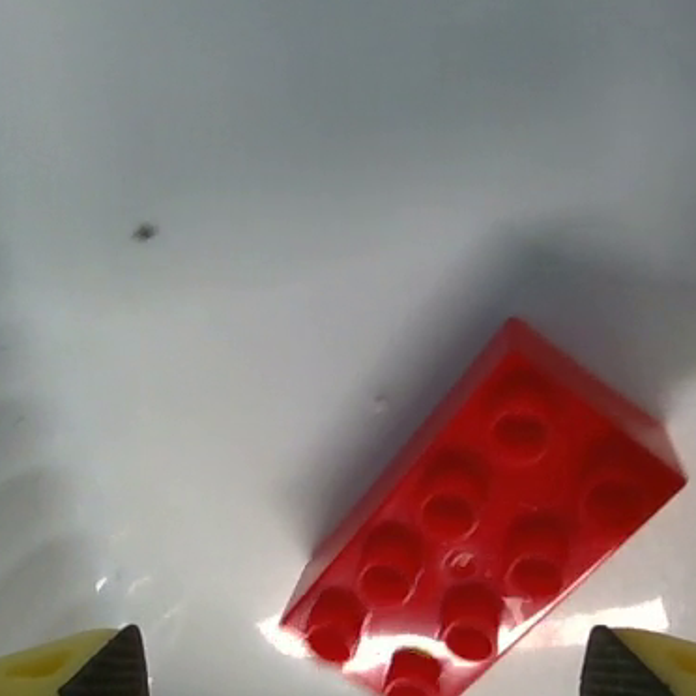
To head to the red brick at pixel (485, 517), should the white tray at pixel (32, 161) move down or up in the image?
down
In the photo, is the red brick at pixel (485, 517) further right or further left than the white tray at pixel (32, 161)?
right
